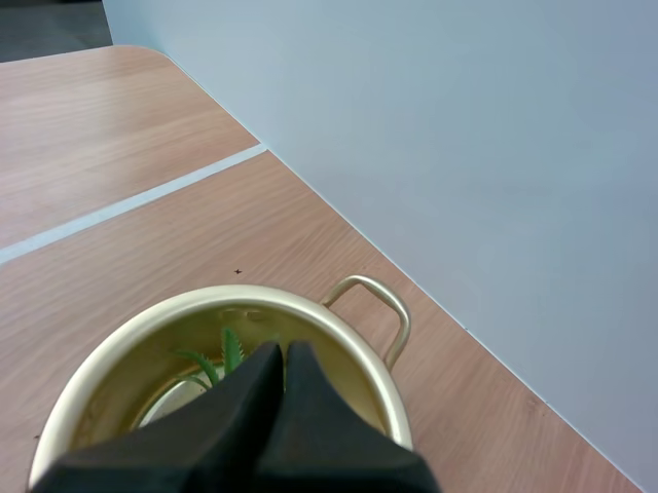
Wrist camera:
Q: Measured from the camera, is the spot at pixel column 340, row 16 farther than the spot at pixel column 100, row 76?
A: No
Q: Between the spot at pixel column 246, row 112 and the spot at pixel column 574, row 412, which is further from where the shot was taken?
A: My answer is the spot at pixel column 246, row 112.
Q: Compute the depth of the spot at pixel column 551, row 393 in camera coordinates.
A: Estimated at 30.9 centimetres.
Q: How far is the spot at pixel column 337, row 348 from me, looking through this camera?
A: The depth is 22.4 centimetres.
